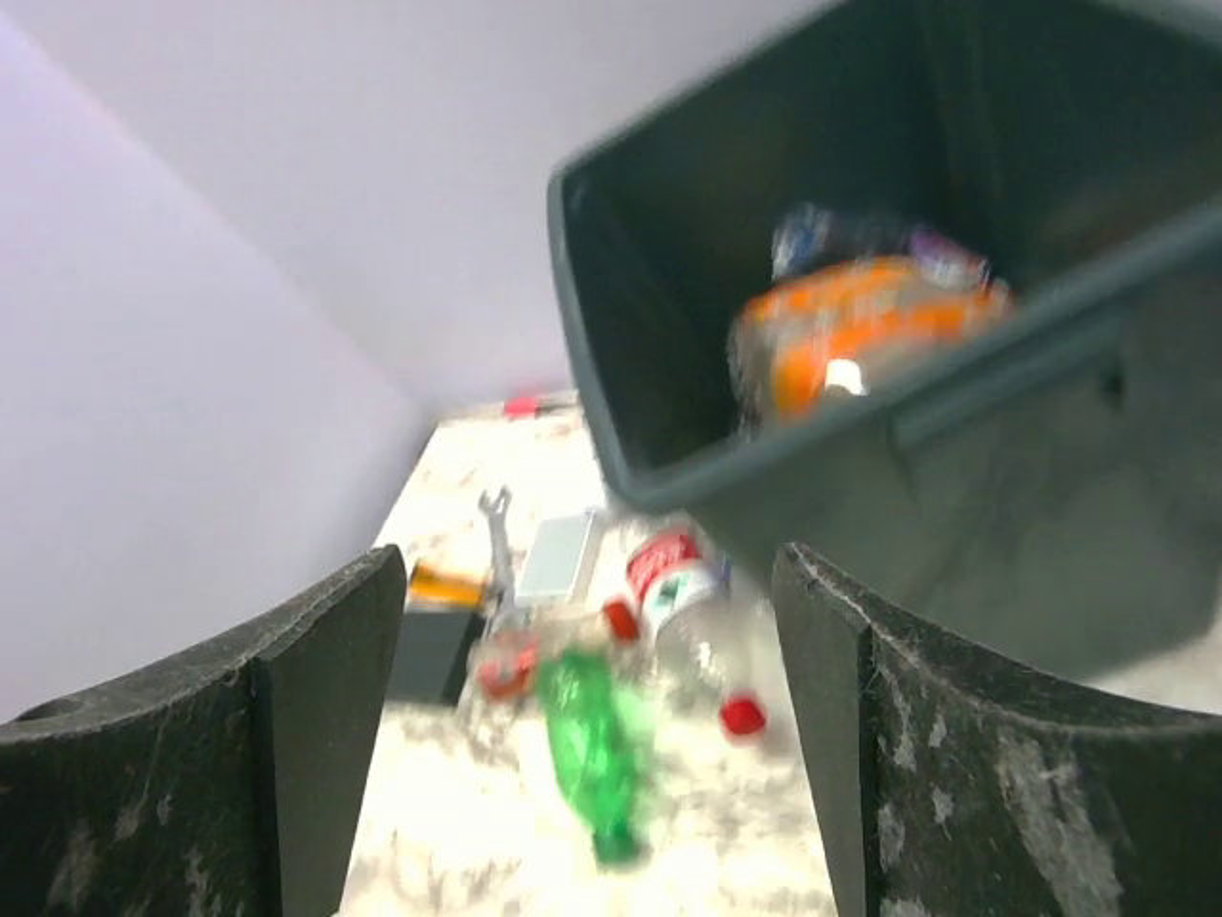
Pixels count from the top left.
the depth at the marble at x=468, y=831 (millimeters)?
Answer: 623 mm
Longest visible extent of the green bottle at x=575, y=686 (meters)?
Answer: 0.158 m
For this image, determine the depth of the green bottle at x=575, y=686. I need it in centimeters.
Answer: 58.3 cm
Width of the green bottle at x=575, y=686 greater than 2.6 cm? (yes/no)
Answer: Yes
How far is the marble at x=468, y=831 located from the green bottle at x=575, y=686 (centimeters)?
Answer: 16.8 cm
